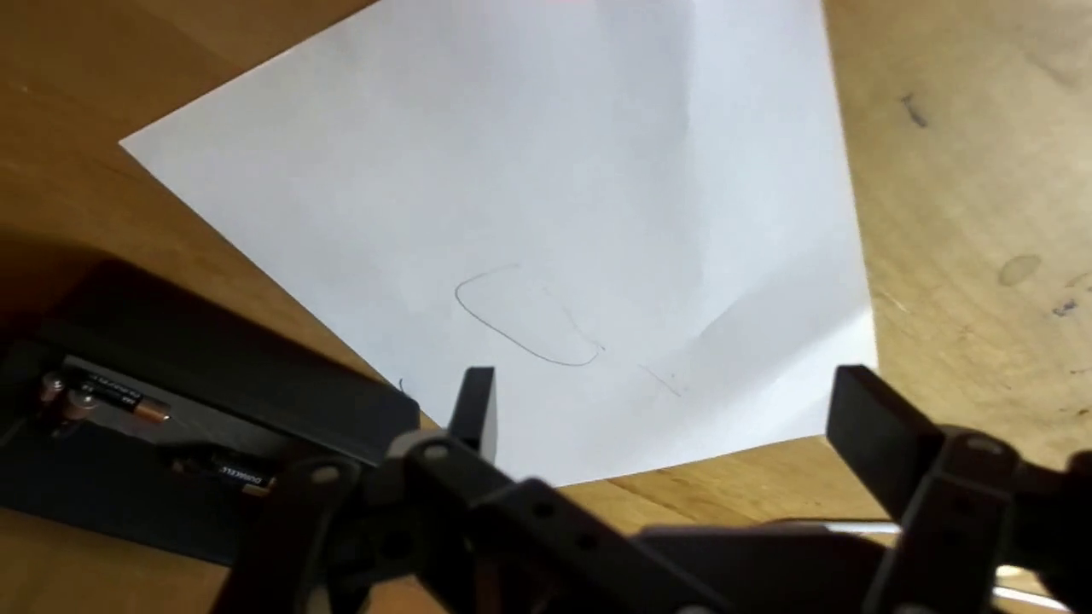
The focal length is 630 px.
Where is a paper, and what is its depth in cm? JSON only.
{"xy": [564, 170], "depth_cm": 21.1}
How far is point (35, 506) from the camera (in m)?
0.310
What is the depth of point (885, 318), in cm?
26.1
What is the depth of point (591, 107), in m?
0.194
